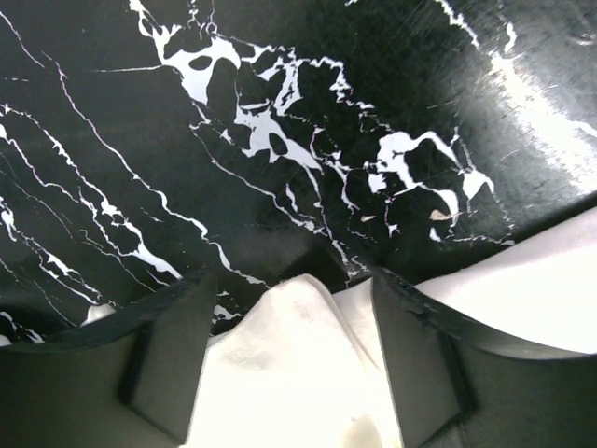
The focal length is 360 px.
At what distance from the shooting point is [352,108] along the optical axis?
5.14 inches

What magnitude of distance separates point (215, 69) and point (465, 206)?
0.107 m

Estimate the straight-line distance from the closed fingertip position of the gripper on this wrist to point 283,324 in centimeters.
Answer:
2.5

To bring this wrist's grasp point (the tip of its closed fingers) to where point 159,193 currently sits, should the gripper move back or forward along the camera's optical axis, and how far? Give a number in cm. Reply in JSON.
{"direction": "forward", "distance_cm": 2.4}

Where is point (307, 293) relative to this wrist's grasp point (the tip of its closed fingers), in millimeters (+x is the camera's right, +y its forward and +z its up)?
(5, 2, -8)

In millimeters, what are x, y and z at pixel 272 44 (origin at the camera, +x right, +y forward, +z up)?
(-10, 129, 65)

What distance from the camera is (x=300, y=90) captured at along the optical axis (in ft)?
0.436

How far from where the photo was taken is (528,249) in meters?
0.128

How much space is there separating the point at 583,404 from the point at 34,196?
0.243 metres

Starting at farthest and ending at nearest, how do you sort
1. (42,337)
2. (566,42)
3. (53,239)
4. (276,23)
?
(42,337), (53,239), (276,23), (566,42)

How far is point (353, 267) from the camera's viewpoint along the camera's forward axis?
158 millimetres

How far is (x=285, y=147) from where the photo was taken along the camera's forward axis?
0.473 ft

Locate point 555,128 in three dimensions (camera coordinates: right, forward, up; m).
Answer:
(0.081, 0.114, 0.031)

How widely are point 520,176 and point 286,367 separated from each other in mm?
119

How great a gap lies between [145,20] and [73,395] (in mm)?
138

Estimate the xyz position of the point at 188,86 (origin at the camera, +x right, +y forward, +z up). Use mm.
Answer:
(-45, 145, 57)

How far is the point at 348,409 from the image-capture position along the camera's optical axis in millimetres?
163

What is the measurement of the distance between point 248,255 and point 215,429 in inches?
3.08

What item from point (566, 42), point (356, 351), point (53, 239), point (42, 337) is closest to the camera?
point (566, 42)

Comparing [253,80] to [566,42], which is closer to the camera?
[566,42]

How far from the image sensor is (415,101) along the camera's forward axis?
12.3 cm

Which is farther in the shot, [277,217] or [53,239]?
[53,239]

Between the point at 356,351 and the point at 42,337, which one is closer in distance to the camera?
the point at 356,351

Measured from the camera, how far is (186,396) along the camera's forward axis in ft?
0.345

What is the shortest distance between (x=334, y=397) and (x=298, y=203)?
0.289 ft

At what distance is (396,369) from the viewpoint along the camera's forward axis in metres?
0.113

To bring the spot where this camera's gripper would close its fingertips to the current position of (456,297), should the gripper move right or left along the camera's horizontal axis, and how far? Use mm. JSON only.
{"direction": "right", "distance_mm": 60}
